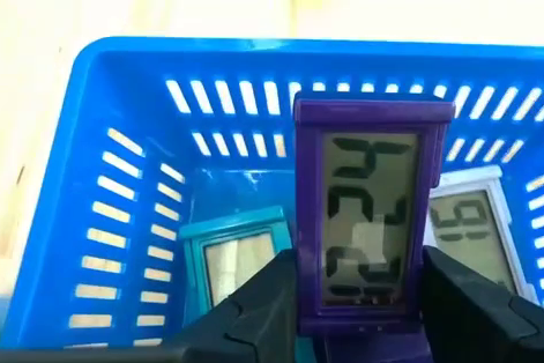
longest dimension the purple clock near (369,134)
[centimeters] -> 5.7cm
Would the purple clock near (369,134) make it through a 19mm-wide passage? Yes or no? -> no
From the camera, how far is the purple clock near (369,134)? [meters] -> 0.081m
